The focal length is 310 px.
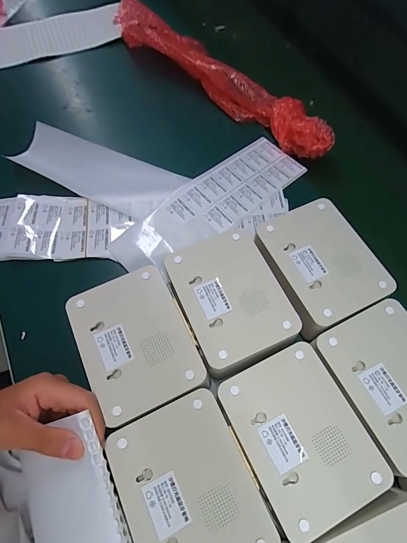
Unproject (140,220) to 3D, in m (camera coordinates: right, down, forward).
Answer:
(-0.083, -0.066, 0.422)

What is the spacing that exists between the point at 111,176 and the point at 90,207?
5.7 cm

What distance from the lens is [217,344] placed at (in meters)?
0.294

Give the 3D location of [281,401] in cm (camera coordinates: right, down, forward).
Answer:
(7.1, 11.9, 26.3)

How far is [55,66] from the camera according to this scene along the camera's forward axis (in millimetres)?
585

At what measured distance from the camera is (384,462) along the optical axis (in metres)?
0.235

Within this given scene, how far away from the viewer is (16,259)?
40.4 centimetres

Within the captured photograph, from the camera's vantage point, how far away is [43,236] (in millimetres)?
416

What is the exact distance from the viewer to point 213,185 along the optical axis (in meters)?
0.441

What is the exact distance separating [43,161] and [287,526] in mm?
521

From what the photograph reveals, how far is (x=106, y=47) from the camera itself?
61.6 cm

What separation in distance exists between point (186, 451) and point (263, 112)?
0.487 metres

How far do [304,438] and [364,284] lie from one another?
169 millimetres

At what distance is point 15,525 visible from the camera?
32.5 centimetres

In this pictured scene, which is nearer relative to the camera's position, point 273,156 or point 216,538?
point 216,538

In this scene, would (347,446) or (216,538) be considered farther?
(347,446)

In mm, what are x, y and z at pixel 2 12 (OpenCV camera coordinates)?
(-370, -477, 645)

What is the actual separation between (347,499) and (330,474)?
21 mm

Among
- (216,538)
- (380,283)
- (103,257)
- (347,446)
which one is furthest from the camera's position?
(103,257)

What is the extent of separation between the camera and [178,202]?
1.399ft

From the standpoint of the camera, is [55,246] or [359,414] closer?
[359,414]

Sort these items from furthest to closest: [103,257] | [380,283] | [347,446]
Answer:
1. [103,257]
2. [380,283]
3. [347,446]

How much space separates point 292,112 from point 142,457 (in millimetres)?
472
